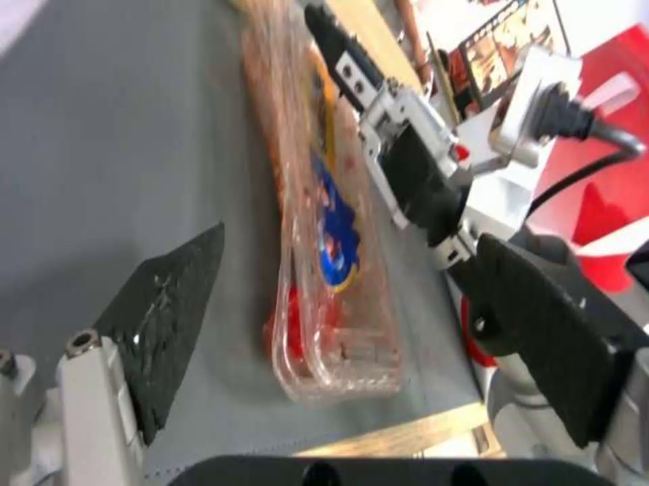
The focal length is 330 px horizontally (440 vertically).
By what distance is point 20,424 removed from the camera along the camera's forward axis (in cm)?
6.8

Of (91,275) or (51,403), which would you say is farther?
(91,275)

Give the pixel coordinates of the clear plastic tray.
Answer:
[331,270]

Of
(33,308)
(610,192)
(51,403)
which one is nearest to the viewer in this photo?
(51,403)

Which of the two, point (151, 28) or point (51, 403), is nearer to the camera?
point (51, 403)

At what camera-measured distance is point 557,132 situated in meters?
0.157

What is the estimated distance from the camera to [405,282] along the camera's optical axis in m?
0.335

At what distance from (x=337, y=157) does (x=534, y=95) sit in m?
0.121

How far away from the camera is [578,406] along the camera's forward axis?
81 millimetres

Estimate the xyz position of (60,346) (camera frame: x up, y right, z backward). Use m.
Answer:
(-0.024, -0.084, -0.103)

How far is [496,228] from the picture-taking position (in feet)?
0.571

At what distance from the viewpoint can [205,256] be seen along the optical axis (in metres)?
0.115

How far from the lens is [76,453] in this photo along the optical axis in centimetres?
5.8

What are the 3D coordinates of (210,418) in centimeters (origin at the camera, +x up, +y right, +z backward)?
(-5.4, -4.7, -13.5)

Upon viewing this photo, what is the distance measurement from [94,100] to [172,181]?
38 millimetres

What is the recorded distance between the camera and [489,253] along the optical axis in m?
0.118

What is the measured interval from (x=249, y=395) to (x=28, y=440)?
9.0cm

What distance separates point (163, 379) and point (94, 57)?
118 millimetres
